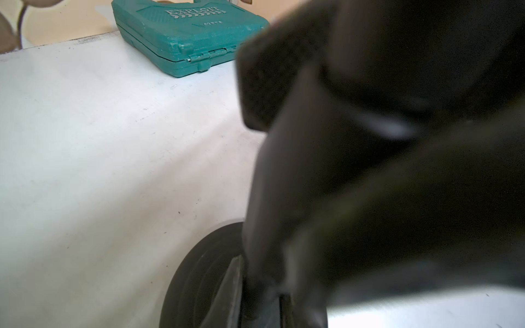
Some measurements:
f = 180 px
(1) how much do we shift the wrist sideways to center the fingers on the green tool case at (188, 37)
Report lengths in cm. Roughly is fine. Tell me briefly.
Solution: About 11 cm left, I think.
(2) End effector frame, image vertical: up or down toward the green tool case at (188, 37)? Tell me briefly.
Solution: In the picture, up.
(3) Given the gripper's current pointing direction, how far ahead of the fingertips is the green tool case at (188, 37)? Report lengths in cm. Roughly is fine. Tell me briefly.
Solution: Around 27 cm to go.
